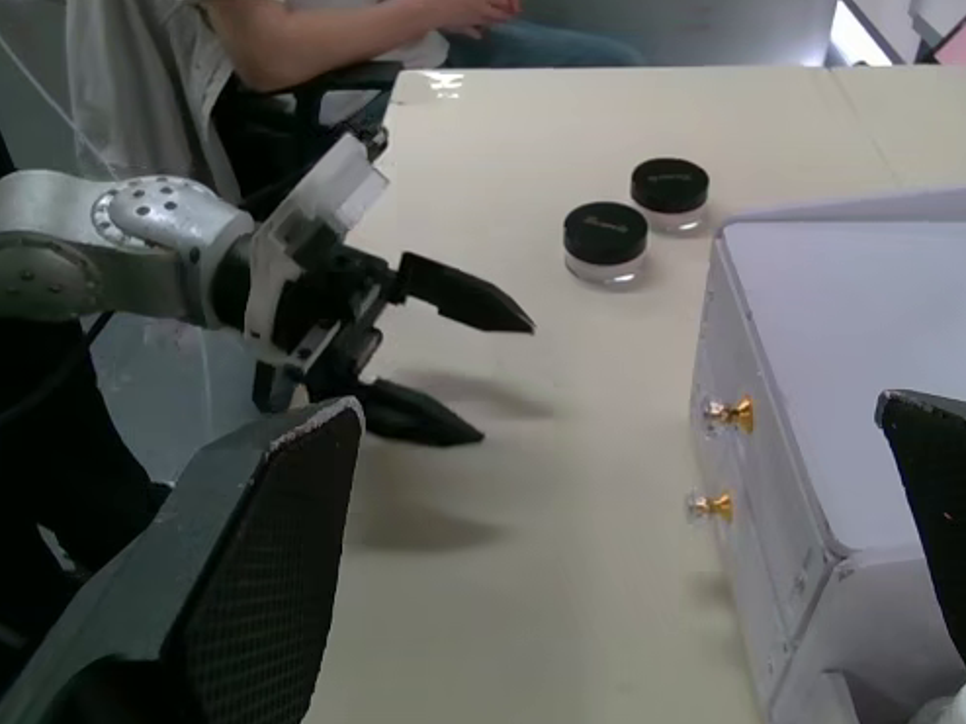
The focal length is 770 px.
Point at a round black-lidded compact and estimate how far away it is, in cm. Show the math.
Pixel: (603, 233)
Edges: (564, 238), (643, 248)
Span in pixels = √((643 − 564)² + (248 − 238)²) = 80 px
Real span ≈ 4.9 cm
Distance = focal length × real span ÷ span in pixels = 770 × 4.9 ÷ 80 = 47.2 cm
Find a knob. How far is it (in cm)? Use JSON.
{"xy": [738, 415], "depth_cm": 27.4}
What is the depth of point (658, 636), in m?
0.31
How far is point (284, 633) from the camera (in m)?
0.07
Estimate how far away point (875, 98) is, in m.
0.66
